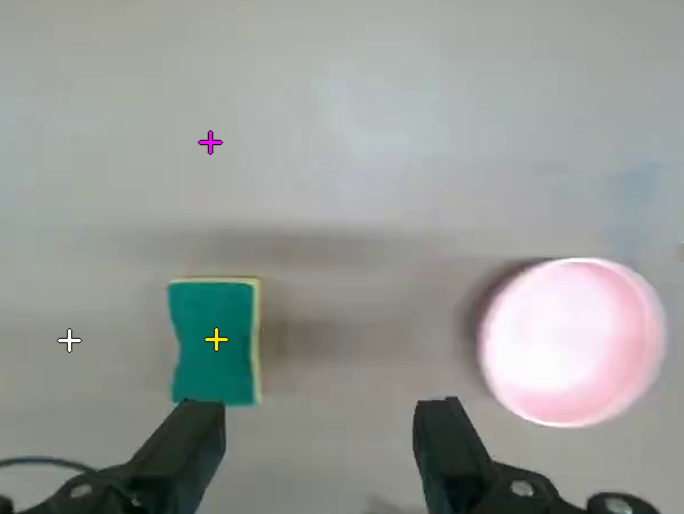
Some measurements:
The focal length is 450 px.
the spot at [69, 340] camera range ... 0.381 m.
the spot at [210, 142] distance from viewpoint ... 0.356 m.
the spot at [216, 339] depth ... 0.355 m.
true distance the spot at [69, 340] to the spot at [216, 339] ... 0.136 m.
